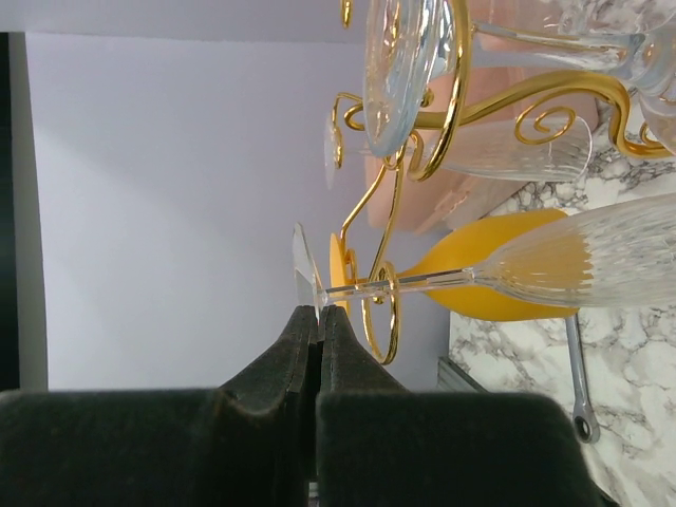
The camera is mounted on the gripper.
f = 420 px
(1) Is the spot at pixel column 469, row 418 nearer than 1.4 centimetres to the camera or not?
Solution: no
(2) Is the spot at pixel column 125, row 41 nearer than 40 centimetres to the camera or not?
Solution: no
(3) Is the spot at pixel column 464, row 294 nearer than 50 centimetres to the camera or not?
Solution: yes
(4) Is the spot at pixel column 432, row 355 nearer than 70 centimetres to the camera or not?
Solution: no
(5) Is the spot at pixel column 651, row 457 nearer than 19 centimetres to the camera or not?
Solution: no
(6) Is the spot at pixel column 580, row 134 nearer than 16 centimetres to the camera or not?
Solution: no
